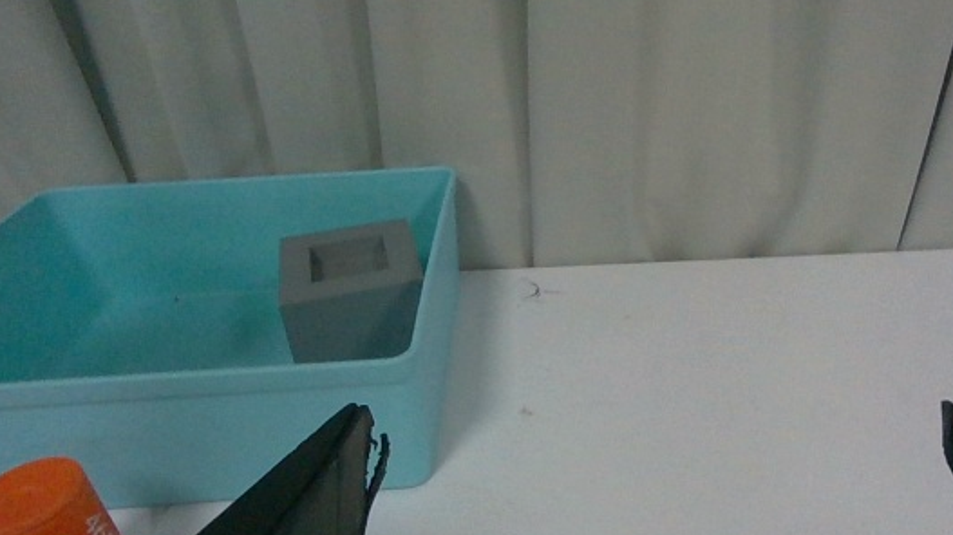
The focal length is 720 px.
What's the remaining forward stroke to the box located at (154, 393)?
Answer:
Approximately 7.7 inches.
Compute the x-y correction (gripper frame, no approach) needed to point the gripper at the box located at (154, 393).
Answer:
8.6 inches to the left, then 6.7 inches down.
